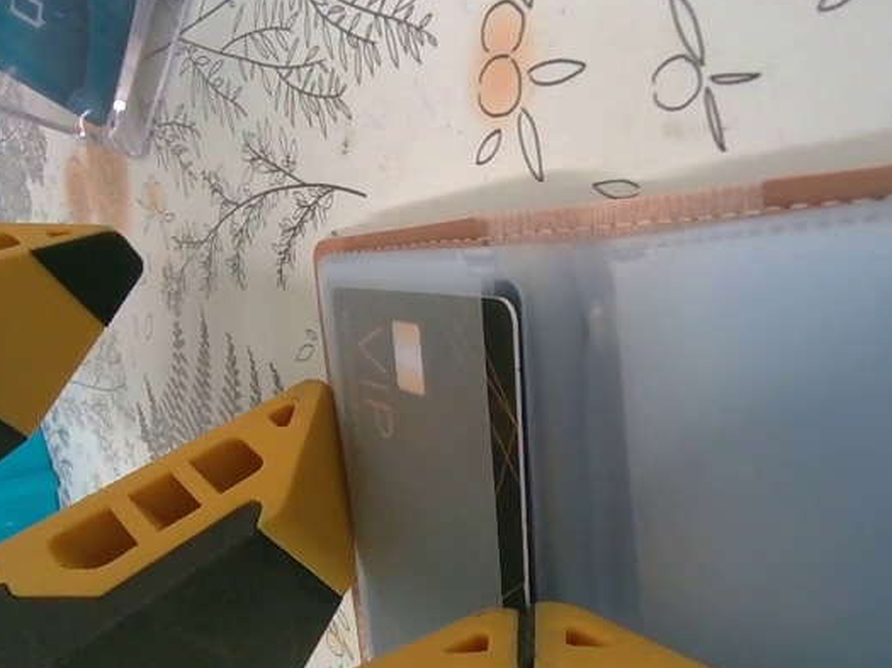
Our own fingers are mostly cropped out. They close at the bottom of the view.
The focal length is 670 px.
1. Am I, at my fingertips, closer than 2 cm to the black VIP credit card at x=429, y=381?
no
